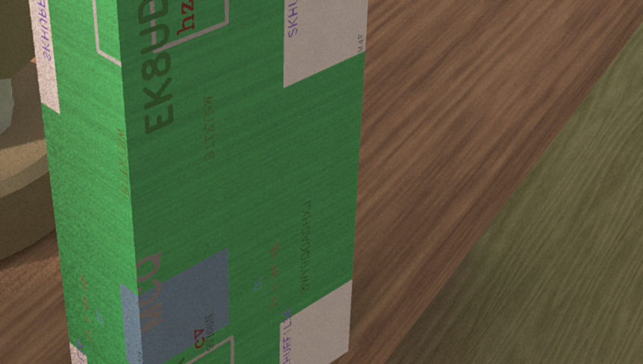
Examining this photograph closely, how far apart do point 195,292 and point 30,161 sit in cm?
13.7

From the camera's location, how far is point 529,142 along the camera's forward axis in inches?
21.81

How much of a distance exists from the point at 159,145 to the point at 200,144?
0.048 ft

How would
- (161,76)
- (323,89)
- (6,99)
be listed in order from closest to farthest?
1. (161,76)
2. (323,89)
3. (6,99)

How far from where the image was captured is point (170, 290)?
1.096 ft

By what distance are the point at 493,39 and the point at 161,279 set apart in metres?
0.34

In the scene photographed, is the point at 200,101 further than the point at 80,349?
No

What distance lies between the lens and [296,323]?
0.39 metres

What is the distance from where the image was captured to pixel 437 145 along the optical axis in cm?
53.5

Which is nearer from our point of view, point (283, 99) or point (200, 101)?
point (200, 101)

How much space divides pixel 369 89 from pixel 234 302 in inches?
9.31

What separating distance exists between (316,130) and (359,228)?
0.14 metres

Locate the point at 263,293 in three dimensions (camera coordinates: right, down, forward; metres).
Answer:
(-0.018, 0.035, 0.367)

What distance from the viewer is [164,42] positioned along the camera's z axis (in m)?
0.29

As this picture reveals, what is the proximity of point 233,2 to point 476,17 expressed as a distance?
359 mm

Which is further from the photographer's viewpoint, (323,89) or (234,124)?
(323,89)

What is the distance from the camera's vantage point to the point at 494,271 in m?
1.94

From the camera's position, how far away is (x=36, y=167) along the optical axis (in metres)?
0.45

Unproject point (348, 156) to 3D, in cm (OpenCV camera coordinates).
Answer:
(0.8, -0.8, 36.9)

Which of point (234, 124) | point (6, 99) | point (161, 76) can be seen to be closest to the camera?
point (161, 76)

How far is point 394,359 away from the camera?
1756 mm

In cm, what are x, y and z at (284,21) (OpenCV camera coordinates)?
(-1.0, -4.3, 32.1)

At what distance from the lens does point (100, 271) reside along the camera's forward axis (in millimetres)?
336
